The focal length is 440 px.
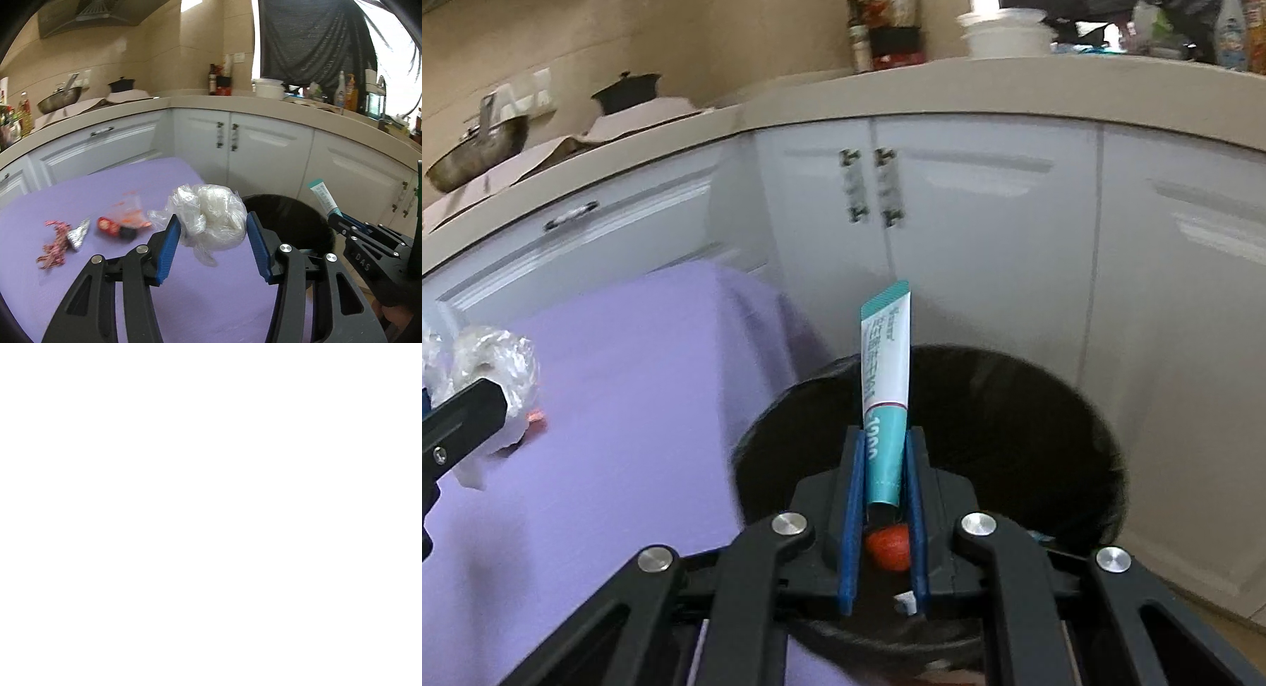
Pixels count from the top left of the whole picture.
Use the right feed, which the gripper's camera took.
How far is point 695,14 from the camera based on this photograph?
1.019m

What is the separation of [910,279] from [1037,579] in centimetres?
62.6

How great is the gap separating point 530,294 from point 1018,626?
910 mm

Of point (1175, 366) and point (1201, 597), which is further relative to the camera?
point (1201, 597)

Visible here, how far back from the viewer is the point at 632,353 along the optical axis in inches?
12.71

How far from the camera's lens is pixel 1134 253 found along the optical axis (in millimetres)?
357

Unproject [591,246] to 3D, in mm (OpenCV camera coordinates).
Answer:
(-500, -183, 736)

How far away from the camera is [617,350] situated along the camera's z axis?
0.330m

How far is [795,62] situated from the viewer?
0.891m

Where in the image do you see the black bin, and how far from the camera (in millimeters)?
(993, 414), 357 millimeters

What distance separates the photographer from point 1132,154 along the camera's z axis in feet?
1.014

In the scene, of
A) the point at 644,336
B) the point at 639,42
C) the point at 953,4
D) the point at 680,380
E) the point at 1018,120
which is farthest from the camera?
the point at 639,42

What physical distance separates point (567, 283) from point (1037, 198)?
0.817m

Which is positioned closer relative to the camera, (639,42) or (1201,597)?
(1201,597)

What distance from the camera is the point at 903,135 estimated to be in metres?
0.532

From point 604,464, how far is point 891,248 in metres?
0.541

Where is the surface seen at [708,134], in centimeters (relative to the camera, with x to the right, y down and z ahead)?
(-28.4, -41.9, 78.8)

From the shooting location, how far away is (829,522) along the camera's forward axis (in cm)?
8.2
